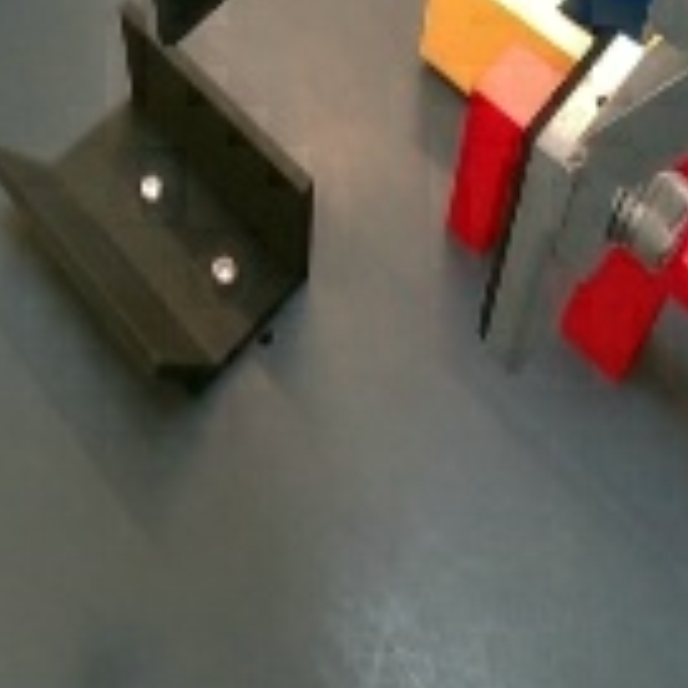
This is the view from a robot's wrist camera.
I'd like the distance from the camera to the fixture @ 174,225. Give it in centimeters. 36 cm
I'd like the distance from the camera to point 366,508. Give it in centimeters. 31 cm
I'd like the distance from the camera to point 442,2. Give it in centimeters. 38 cm
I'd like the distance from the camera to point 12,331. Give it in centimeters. 34 cm
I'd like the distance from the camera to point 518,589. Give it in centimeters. 30 cm
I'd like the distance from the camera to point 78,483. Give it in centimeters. 31 cm
